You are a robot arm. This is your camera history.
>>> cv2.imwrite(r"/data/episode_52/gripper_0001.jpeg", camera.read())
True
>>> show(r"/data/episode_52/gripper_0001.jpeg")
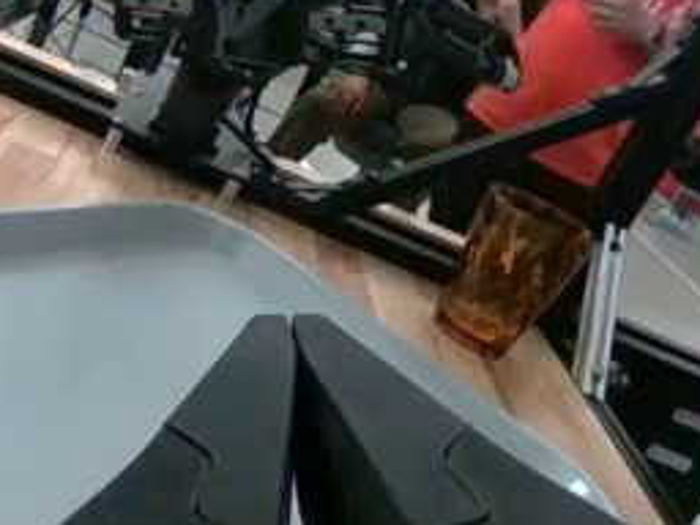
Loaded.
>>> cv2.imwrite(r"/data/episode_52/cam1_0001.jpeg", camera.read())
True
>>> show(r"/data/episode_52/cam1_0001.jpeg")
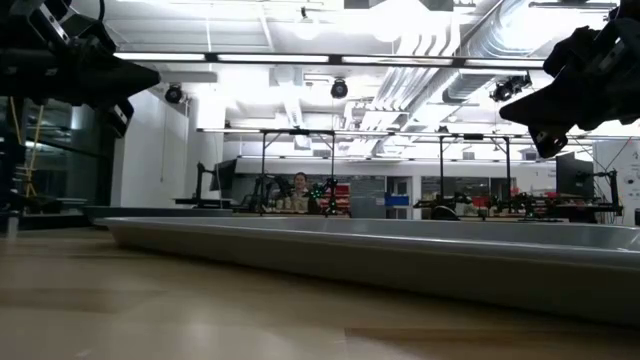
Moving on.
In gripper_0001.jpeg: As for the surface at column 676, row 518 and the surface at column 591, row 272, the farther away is the surface at column 591, row 272.
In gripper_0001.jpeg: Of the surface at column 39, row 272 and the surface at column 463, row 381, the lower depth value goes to the surface at column 39, row 272.
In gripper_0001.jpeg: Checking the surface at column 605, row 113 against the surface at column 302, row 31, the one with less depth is the surface at column 302, row 31.
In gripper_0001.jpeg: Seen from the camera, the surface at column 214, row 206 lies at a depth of 715mm.
